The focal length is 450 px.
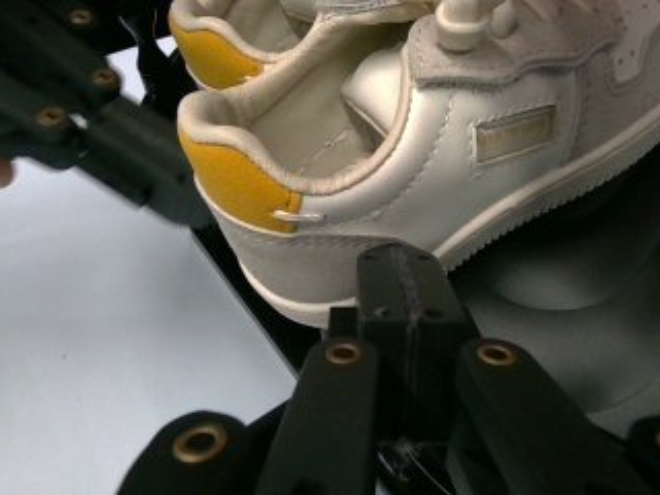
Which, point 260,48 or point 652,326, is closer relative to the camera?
point 652,326

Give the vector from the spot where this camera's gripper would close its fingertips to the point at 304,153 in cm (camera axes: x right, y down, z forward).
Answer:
(-2.1, -3.5, 2.5)

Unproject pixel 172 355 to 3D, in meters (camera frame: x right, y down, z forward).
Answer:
(-0.088, 0.061, 0.255)

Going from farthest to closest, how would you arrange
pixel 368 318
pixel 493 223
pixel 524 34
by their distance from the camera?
pixel 493 223
pixel 524 34
pixel 368 318

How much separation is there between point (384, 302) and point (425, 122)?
0.05 metres

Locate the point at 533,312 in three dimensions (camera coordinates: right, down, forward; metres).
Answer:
(0.062, 0.020, 0.134)

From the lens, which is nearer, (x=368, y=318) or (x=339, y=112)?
(x=368, y=318)

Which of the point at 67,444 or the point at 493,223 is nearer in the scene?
the point at 493,223

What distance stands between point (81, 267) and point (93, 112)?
0.19 metres

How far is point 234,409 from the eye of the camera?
0.770 feet

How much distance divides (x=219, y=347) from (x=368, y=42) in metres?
0.19

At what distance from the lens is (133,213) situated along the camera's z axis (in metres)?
0.33

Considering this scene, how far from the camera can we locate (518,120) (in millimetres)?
112

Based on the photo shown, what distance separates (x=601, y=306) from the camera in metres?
0.13

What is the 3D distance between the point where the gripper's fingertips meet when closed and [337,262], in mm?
12

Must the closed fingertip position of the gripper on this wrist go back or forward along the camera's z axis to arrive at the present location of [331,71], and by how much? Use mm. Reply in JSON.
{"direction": "forward", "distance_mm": 19}

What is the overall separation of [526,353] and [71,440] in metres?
0.24

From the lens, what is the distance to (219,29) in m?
0.13

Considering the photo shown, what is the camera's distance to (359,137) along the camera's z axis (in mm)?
138

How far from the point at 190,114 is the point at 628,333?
0.430 ft

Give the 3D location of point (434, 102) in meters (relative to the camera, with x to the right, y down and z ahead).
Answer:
(0.025, -0.035, 0.107)

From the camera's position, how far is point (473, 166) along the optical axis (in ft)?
0.38

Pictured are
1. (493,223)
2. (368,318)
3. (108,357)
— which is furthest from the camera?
(108,357)

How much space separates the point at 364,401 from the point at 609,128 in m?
0.11

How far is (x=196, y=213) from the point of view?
140mm

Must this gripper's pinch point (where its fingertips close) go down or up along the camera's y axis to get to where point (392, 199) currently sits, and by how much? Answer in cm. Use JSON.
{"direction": "up", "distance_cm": 1.9}

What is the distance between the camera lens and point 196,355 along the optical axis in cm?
25.5
